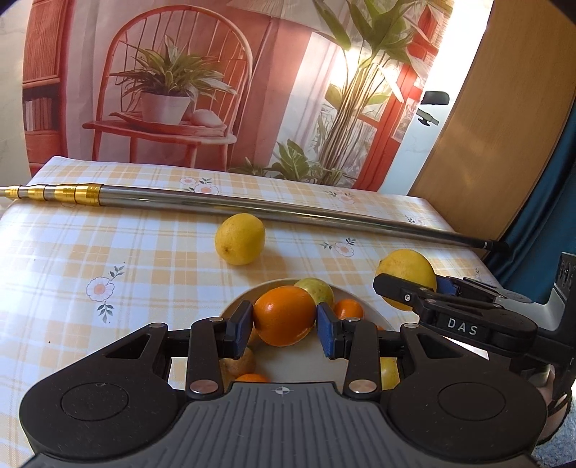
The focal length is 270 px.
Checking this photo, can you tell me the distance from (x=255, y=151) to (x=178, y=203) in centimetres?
47.5

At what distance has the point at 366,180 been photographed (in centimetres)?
83.7

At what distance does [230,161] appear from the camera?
29.68 inches

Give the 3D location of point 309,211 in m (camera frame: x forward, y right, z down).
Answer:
(0.389, 0.039, -0.047)

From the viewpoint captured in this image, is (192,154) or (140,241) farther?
(192,154)

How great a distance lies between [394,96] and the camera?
0.66 m

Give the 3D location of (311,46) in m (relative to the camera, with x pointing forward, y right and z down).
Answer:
(0.549, 0.073, -0.502)

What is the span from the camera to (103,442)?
34 millimetres

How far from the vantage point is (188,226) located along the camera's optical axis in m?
0.33

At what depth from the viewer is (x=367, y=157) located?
783mm

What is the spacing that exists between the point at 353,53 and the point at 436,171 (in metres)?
0.40

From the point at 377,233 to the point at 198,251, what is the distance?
0.29m

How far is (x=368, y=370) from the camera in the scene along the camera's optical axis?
6.7 cm

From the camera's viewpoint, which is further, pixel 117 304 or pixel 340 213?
pixel 340 213

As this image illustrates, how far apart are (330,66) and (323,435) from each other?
75.4 cm

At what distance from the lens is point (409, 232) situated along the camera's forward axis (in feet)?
1.49

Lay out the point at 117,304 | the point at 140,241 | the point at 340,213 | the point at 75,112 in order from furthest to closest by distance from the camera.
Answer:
the point at 75,112, the point at 340,213, the point at 140,241, the point at 117,304
